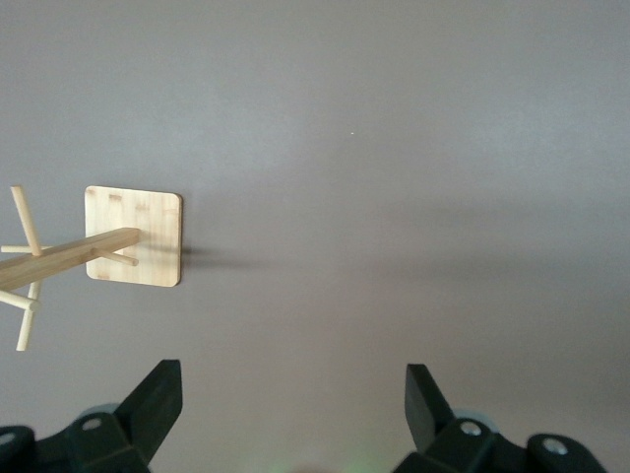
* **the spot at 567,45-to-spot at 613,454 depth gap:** 12 centimeters
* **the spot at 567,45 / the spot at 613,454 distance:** 71 centimeters
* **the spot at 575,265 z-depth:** 63 centimeters
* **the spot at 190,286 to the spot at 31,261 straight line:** 27 centimeters
